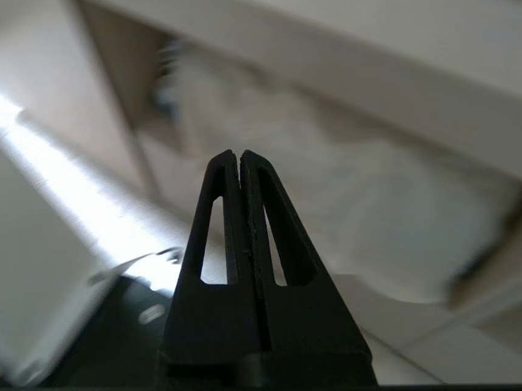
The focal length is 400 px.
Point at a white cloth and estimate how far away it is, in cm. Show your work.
Position in the image: (350, 208)
Opposite edges: (177, 122), (486, 252)
Size in pixels = sqrt((486 - 177)**2 + (252 - 122)**2) = 335 px
Real size ~ 64.8 cm
Distance = focal length * real size / size in pixels = 400 * 64.8 / 335 = 77.4 cm
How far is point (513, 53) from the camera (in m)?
0.37
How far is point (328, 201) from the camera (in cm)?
77.5
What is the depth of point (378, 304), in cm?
87.9
